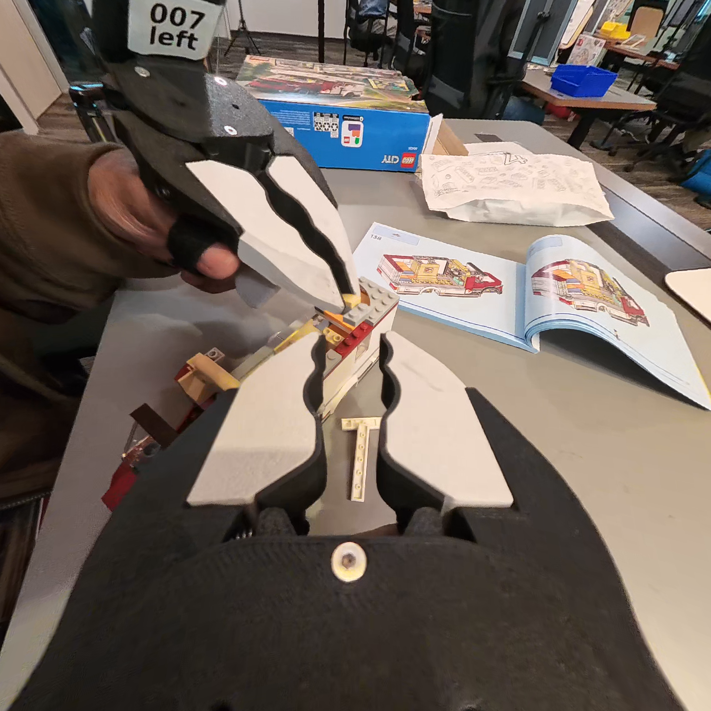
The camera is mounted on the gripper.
Assess if pixel 587,390 is at a larger distance from the camera than pixel 674,64. Answer: No
am i right that pixel 550,321 is further from camera than pixel 596,23 Answer: No
Which object, pixel 510,285 or pixel 594,92, has more distance to the camera? Answer: pixel 594,92
distance from camera to pixel 669,495 (cm)? Digits only. Answer: 20.1
What is the Euclidean distance between pixel 596,23 and pixel 550,321 (cm)? Digits only. Answer: 550.1
How far is pixel 674,64 located from pixel 669,495 (cm)? Digits only. Answer: 481.4
